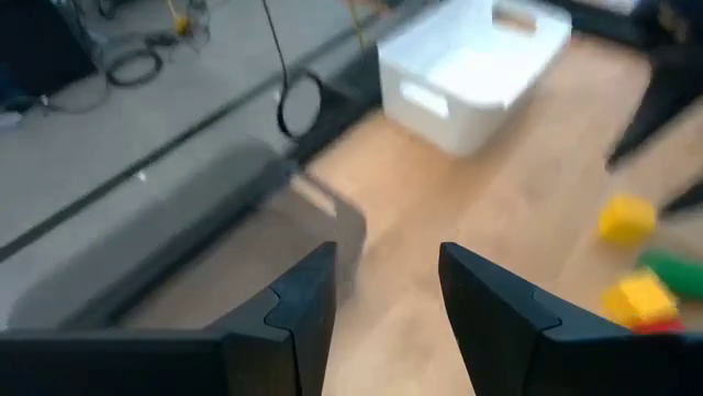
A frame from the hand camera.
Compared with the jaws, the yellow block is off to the right.
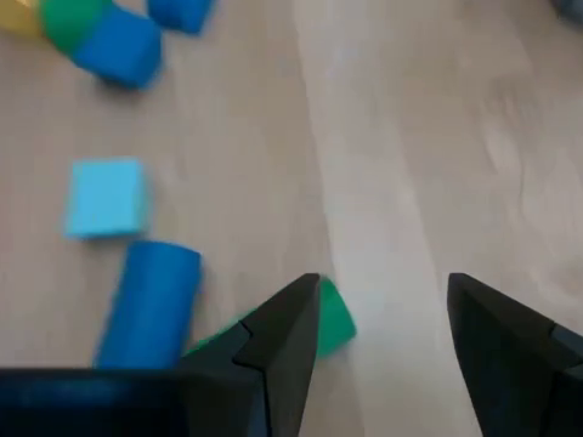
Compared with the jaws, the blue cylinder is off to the left.
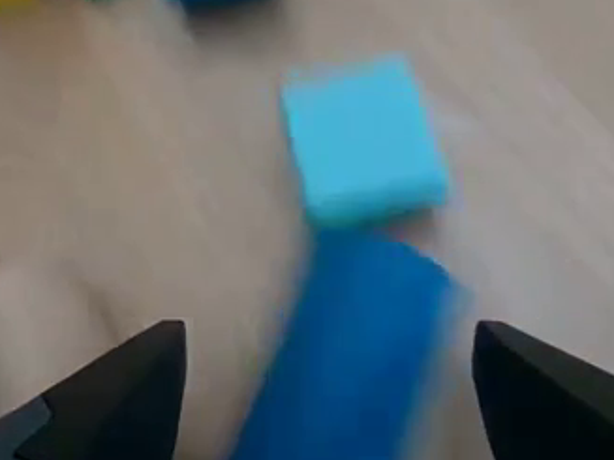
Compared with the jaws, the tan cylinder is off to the left.
